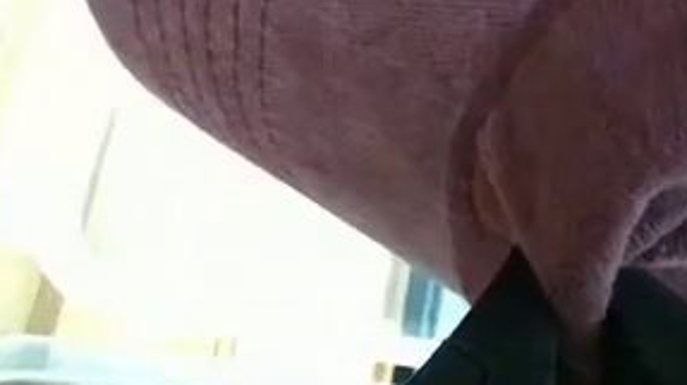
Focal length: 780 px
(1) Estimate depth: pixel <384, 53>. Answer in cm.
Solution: 10.3
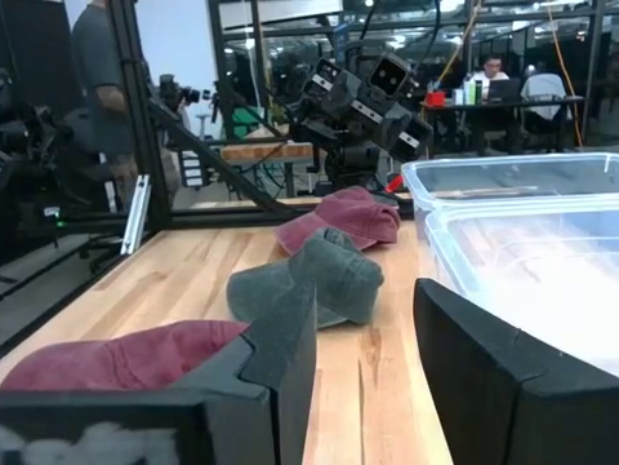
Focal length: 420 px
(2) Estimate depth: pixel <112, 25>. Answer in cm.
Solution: 68.3
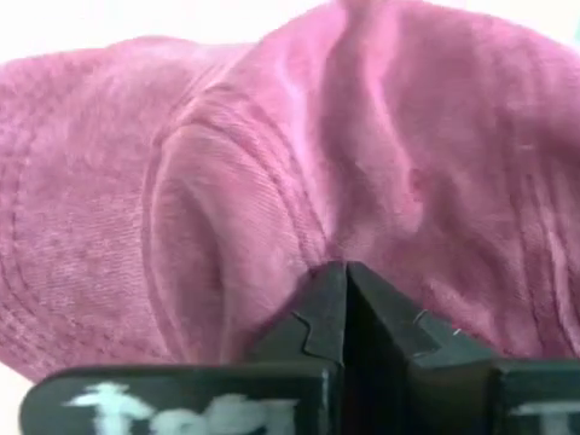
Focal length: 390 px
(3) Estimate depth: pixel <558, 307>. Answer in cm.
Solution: 9.7
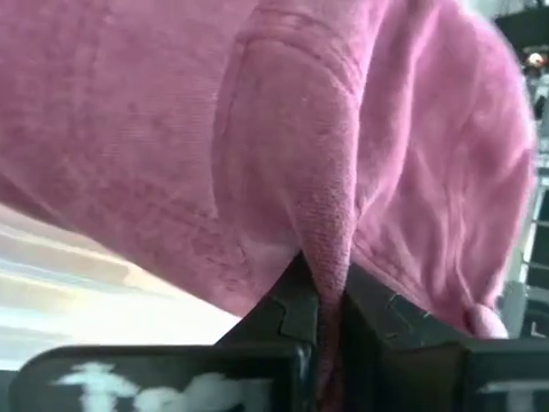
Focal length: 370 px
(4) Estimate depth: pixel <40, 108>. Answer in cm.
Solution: 12.6
